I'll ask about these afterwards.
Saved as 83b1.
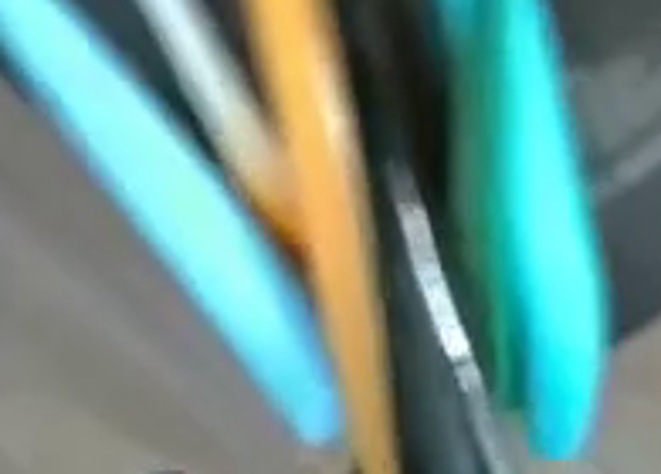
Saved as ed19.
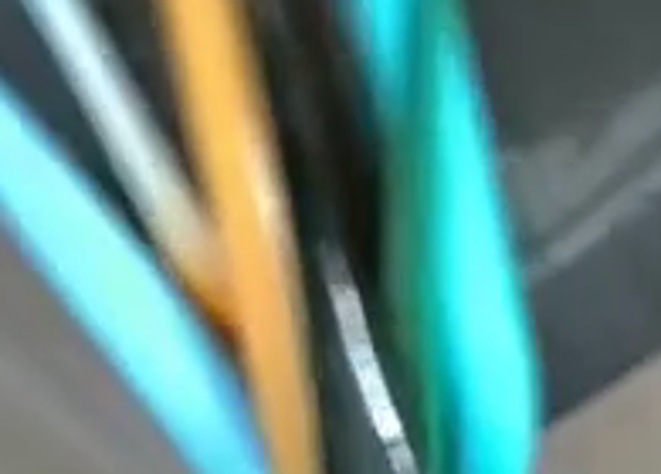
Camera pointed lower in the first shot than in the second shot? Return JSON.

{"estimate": "yes"}

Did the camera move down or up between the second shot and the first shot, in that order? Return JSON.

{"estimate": "down"}

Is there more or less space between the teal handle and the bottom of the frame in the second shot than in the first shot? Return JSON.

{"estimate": "less"}

